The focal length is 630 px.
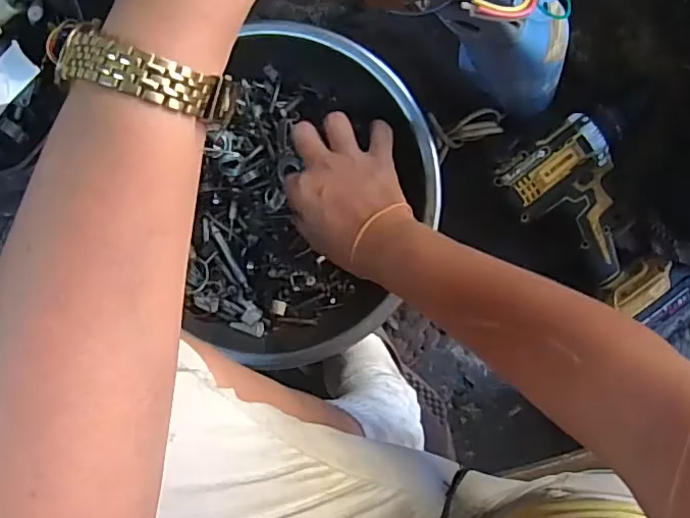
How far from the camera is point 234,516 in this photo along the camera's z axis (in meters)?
0.26

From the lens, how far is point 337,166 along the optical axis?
466mm

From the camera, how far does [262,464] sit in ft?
0.89

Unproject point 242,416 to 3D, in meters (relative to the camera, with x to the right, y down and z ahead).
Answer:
(-0.046, 0.071, 0.276)

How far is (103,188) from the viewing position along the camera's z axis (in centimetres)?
15.8

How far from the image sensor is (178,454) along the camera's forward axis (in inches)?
9.48

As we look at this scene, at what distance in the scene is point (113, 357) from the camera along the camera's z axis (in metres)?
0.17

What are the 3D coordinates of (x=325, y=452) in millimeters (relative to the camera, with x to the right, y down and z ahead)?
(-10, 100, 316)

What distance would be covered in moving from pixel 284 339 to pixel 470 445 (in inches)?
10.07

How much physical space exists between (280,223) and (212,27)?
367mm

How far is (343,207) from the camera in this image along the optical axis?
45.2 centimetres

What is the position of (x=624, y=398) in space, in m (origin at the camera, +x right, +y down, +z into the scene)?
(0.138, 0.065, 0.283)

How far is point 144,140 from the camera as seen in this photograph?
0.16 meters

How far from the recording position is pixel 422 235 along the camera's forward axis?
1.379 ft
